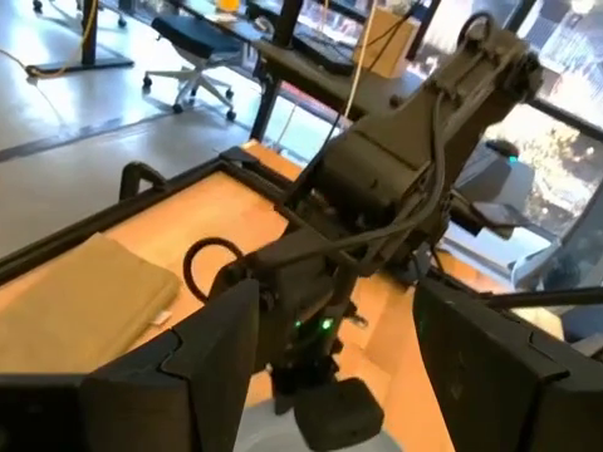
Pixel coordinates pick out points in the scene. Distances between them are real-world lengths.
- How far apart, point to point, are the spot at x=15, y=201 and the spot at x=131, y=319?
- 1622 mm
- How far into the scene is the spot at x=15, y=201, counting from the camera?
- 1704 mm
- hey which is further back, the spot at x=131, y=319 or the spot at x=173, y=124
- the spot at x=173, y=124
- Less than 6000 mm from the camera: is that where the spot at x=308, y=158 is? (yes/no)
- yes
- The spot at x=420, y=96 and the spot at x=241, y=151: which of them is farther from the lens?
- the spot at x=241, y=151
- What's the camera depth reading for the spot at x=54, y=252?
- 490 mm
